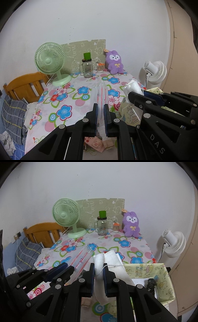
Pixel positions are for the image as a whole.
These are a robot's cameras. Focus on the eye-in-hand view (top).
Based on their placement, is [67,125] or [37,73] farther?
[37,73]

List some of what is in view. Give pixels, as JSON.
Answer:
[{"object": "clear plastic bag", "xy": [100, 95]}]

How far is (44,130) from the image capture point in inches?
8.69

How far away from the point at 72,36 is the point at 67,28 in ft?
0.283

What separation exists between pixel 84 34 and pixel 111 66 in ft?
1.163

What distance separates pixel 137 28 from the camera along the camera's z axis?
53.6cm

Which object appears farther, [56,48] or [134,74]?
[134,74]

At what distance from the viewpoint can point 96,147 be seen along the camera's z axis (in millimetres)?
180

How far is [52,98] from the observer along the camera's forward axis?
0.394m

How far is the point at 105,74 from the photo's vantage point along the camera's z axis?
61.9cm

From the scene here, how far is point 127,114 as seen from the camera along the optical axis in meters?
0.218

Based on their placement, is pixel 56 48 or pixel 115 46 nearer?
pixel 56 48

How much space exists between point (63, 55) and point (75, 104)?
0.299 metres

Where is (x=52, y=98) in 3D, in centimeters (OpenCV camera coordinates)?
(-29.3, 7.6, 39.8)

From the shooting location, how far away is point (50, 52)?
337 millimetres

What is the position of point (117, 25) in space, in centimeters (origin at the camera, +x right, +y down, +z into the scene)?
(15.9, -54.6, 50.6)

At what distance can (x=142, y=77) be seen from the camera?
35.68 inches

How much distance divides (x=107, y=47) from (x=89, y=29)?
0.234 metres
